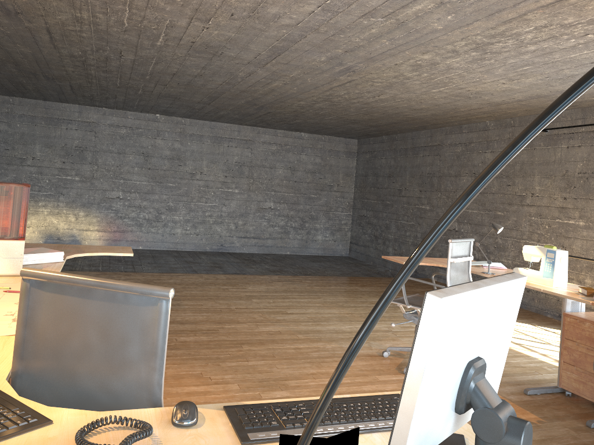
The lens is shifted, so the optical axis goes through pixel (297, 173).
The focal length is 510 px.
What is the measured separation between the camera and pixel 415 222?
899 centimetres

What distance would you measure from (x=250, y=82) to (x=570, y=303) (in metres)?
4.04

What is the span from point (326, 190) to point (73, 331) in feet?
32.4

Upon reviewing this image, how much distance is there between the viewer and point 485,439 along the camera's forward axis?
0.96 metres

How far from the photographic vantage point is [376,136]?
10488 mm

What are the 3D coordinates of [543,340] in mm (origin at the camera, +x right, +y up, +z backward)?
(2434, -1655, -5049)

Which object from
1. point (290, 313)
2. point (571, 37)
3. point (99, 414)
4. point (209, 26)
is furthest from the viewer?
point (290, 313)

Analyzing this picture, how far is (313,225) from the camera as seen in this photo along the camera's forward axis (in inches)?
433

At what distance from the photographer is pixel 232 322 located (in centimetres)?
478

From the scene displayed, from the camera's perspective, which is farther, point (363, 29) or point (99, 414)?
point (363, 29)

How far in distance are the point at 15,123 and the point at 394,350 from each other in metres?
7.92

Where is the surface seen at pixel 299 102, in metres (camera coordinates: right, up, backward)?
(0.03, 0.99, -7.19)

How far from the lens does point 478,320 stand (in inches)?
39.1

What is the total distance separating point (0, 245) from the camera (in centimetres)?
251

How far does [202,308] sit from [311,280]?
249 centimetres

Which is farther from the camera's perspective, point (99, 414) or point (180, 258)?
point (180, 258)

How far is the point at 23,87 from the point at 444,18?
6800mm

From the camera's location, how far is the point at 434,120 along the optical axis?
307 inches

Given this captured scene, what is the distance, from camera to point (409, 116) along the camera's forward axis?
767cm

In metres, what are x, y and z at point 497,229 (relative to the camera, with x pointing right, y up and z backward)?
(1.59, -0.45, -4.05)

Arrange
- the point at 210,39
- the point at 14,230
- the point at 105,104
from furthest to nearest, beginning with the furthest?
the point at 105,104
the point at 210,39
the point at 14,230

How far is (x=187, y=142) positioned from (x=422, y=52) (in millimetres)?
6630

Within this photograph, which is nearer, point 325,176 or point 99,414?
point 99,414
